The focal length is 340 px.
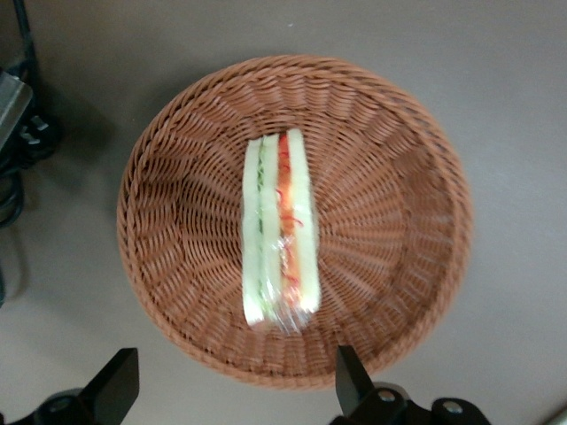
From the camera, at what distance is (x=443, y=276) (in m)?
0.288

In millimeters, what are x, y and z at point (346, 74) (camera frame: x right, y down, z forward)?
(44, -103, 247)

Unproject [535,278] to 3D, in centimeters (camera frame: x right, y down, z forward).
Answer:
(25.2, 6.2, 34.4)

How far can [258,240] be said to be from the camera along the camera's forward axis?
0.785ft

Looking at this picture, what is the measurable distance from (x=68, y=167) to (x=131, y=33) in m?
0.141

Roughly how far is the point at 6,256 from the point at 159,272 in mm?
185

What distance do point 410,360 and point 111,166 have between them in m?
0.374

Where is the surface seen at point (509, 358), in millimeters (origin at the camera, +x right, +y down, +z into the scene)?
(244, 154, 371)

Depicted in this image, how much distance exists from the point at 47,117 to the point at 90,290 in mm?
183

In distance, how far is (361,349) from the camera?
1.063 feet

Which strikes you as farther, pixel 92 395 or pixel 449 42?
pixel 449 42

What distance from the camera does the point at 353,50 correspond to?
0.293 metres

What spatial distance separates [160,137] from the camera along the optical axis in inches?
10.38

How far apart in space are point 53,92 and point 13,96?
80 millimetres

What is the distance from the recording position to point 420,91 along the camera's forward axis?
0.980 feet

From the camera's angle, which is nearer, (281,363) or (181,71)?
(181,71)

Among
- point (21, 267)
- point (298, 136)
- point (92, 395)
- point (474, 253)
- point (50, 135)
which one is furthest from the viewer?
point (21, 267)

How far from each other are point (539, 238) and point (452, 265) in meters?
0.123

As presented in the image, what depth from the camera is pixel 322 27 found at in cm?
28.9

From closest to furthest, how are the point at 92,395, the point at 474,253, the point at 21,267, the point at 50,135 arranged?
the point at 92,395 → the point at 50,135 → the point at 474,253 → the point at 21,267

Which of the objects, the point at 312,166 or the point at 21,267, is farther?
the point at 21,267

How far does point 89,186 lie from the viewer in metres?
0.337

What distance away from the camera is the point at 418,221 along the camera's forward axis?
1.003 ft
